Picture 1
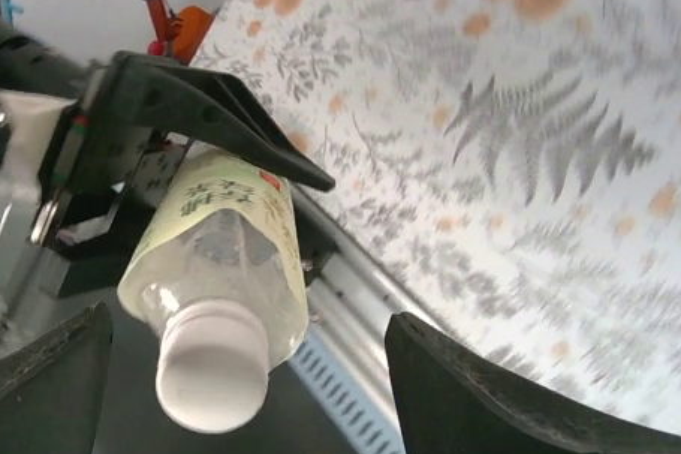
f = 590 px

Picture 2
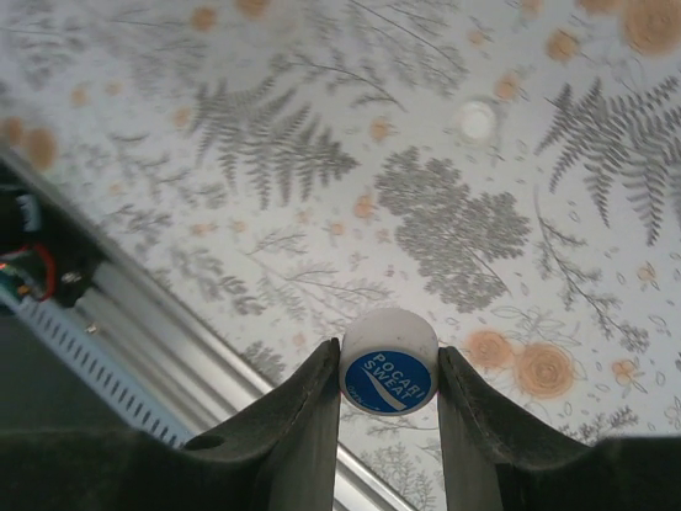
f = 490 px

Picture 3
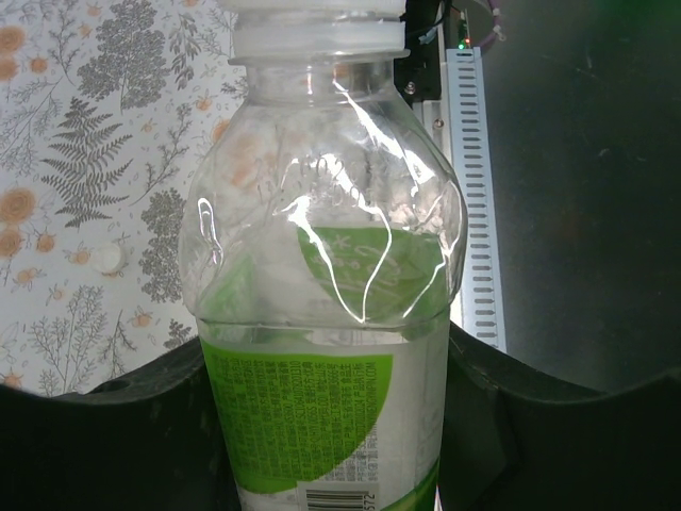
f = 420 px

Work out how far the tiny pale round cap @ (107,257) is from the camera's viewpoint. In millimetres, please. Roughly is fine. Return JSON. {"result_mm": 422}
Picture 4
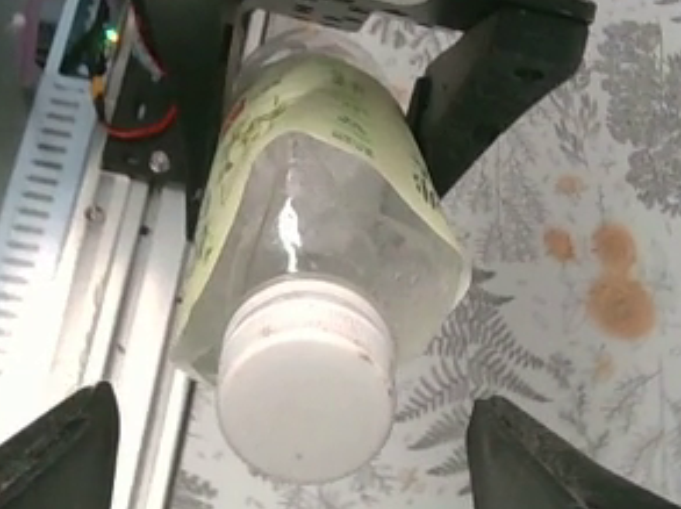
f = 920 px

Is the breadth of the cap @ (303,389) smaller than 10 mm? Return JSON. {"result": false}
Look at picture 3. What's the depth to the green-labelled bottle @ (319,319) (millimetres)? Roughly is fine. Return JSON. {"result_mm": 68}
